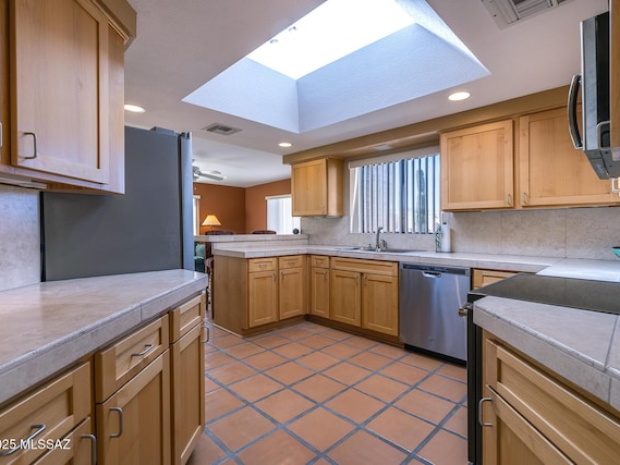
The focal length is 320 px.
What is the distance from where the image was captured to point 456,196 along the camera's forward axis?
2801mm

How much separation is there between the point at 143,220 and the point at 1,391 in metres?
1.38

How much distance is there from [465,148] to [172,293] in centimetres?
261

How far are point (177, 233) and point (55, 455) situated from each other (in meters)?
1.38

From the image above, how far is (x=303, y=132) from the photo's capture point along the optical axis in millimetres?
3408

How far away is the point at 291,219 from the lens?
337 inches

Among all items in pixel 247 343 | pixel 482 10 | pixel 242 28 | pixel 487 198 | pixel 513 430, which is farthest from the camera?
pixel 247 343

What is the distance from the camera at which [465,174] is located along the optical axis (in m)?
2.74

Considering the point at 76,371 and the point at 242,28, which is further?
the point at 242,28

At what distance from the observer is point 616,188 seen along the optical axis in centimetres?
183

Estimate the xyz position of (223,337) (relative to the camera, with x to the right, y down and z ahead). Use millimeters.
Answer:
(-903, 1106, 3391)

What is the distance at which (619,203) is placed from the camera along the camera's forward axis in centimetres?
207

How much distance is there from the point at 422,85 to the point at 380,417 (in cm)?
233

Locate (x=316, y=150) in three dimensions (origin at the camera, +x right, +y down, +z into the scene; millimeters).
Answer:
(92, -1060, 4106)

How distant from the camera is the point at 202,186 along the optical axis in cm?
890

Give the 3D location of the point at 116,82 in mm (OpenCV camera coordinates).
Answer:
(-899, -700, 1518)

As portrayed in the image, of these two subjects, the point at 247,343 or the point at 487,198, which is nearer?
the point at 487,198

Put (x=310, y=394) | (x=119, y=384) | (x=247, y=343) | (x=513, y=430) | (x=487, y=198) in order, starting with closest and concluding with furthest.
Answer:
(x=513, y=430) < (x=119, y=384) < (x=310, y=394) < (x=487, y=198) < (x=247, y=343)

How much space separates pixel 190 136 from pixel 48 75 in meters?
0.93

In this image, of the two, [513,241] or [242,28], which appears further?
[513,241]

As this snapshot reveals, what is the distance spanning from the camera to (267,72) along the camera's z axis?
3.03 meters

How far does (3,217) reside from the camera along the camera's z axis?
1382mm

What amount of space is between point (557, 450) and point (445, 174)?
2552 millimetres
